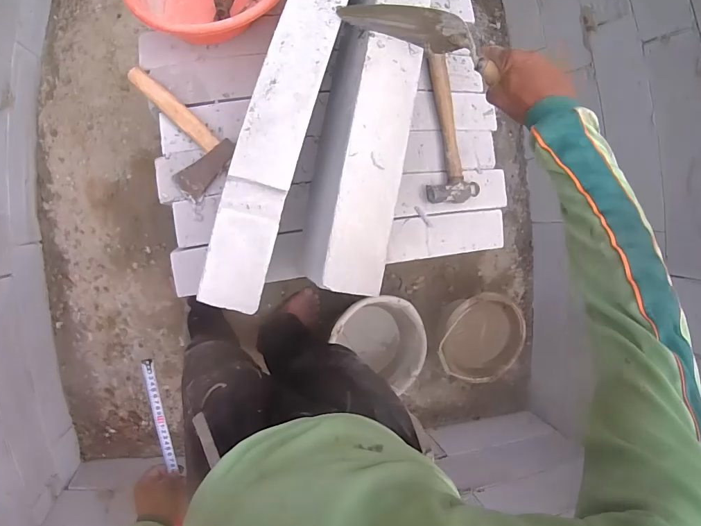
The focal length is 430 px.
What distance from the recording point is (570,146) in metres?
0.38

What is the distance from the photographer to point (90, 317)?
43.82 inches

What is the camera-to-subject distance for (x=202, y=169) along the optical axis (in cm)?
61.6

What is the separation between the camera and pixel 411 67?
0.50 meters

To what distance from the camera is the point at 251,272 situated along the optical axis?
0.47m

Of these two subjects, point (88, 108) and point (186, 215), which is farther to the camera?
point (88, 108)

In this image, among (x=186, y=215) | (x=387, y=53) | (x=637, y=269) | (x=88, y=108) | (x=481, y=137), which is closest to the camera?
(x=637, y=269)

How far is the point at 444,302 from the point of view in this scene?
54.14 inches

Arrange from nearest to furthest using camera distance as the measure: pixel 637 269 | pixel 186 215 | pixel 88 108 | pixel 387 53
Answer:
pixel 637 269, pixel 387 53, pixel 186 215, pixel 88 108

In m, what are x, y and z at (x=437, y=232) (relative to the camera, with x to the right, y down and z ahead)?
(0.153, -0.054, 0.744)

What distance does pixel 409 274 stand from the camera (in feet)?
4.37

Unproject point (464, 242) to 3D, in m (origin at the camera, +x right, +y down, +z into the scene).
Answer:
(0.208, -0.039, 0.763)

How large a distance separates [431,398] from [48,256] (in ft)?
4.32

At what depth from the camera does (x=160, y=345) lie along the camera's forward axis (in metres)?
1.15

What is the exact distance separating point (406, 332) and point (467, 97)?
0.73 m

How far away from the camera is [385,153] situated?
50.0 centimetres

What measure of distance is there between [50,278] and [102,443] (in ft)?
1.82

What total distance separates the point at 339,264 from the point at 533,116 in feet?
0.91

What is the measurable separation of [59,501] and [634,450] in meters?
1.31

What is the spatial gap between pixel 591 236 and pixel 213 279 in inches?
15.69

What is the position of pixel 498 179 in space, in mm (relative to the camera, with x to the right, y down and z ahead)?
(278, -161, 766)

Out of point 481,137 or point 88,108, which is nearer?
point 481,137
